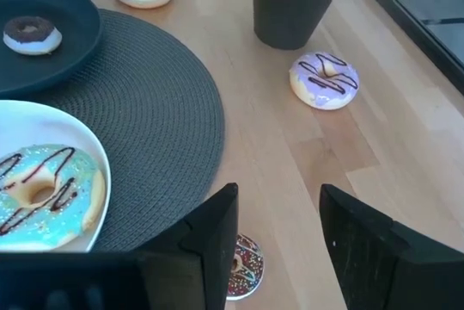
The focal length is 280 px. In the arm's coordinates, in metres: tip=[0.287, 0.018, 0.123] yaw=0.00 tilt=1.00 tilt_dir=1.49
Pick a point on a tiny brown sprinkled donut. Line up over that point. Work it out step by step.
Tiny brown sprinkled donut: pixel (31, 34)
Spot straight below the gripper: (249, 276)
Error right in the picture: about -0.239 m
Error up in the picture: about 0.225 m
Picture right, in the arm's axes = (cos(yaw), sin(yaw)) = (cos(0.00), sin(0.00)) = (1.000, 0.000)
Picture up, in the arm's axes = (-sin(yaw), cos(yaw)) = (0.000, 1.000)
Move = error right * picture right + error up * picture up = -0.239 * (1.000, 0.000) + 0.225 * (0.000, 1.000) = (-0.239, 0.225) m
New position = tip + move = (0.287, 0.018) + (-0.239, 0.225) = (0.048, 0.243) m
Distance to move = sqrt((-0.239)^2 + 0.225^2) = 0.328 m
Lined up before the move (within 0.02 m)? 0.328 >= 0.02, so no
